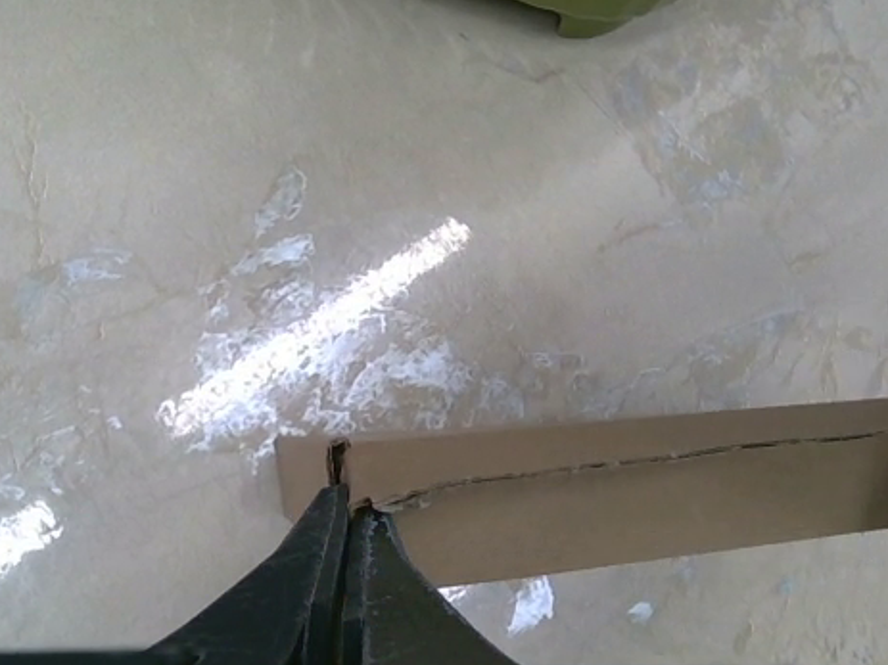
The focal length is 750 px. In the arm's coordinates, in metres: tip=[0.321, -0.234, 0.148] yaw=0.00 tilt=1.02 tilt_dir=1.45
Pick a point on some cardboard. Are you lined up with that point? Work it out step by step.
Cardboard: pixel (507, 503)
Going straight down, the gripper lands at: (298, 510)
Offset right in the picture ≈ 0.032 m
Offset up in the picture ≈ 0.001 m
Picture right, in the arm's axes = (cos(yaw), sin(yaw)) = (cos(0.00), sin(0.00)) = (1.000, 0.000)
Picture up, in the arm's axes = (-sin(yaw), cos(yaw)) = (0.000, 1.000)
Move = offset right * picture right + offset up * picture up = 0.032 * (1.000, 0.000) + 0.001 * (0.000, 1.000) = (0.032, 0.001) m
Target = tip + move = (0.321, -0.234) + (0.032, 0.001) = (0.353, -0.233) m
Length of the move = sqrt(0.032^2 + 0.001^2) = 0.032 m
Lined up (within 0.02 m)? 0.032 >= 0.02, so no
